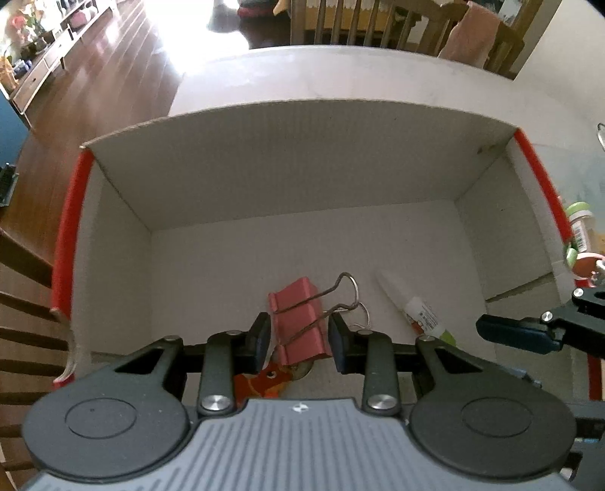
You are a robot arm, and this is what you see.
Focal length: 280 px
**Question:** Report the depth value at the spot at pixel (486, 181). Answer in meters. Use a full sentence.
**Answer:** The spot at pixel (486, 181) sits 0.191 meters from the camera.

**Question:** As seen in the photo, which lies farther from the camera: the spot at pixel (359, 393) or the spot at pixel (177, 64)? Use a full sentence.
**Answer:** Between the spot at pixel (359, 393) and the spot at pixel (177, 64), the object deeper in the scene is the spot at pixel (177, 64).

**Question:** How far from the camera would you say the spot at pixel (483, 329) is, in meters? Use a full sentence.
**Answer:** The spot at pixel (483, 329) has a depth from the camera of 0.145 meters.

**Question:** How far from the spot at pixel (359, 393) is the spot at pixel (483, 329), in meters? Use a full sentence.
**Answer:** The distance from the spot at pixel (483, 329) to the spot at pixel (359, 393) is 0.094 meters.

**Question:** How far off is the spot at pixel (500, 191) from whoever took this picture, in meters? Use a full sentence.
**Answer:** The picture puts the spot at pixel (500, 191) at a depth of 0.175 meters.

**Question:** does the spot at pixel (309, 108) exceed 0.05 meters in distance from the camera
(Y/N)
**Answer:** Y

